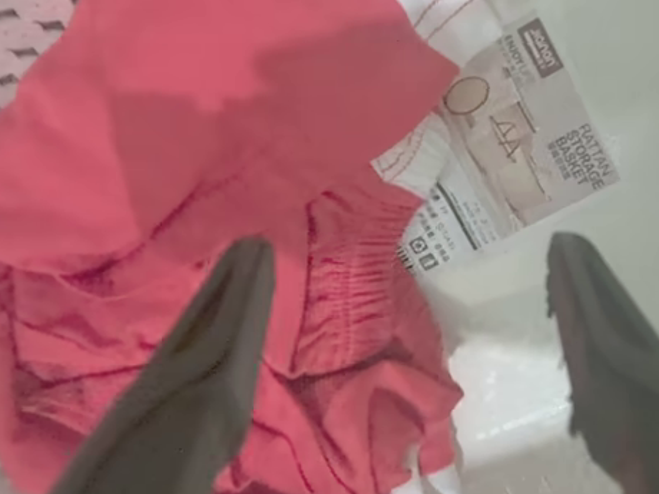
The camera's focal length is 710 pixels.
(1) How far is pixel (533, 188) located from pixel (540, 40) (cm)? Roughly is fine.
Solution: Around 4 cm.
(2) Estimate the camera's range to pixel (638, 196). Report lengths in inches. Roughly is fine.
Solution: Around 8 in.
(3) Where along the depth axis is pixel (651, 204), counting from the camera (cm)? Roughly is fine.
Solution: Around 20 cm.
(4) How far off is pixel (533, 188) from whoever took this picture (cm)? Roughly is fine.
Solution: Around 21 cm.
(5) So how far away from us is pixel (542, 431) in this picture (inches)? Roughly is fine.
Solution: Around 9 in.
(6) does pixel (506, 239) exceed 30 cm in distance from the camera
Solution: No.
